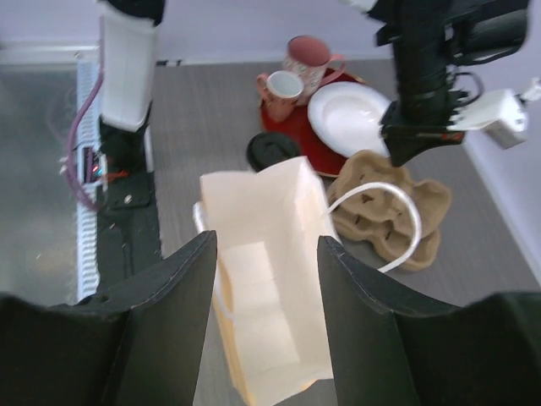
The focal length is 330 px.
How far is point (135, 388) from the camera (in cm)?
6.9
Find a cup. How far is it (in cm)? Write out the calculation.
Location: (281, 89)
Edge pixels: (274, 72), (291, 112)
Apparent size = sqrt((291 - 274)**2 + (112 - 72)**2) = 43 px
True size ~ 8.5 cm
Distance = focal length * true size / apparent size = 330 * 8.5 / 43 = 65.2 cm
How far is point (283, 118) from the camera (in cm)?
70.2
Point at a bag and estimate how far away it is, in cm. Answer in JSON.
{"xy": [258, 304], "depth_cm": 54.4}
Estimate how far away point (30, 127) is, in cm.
60.8
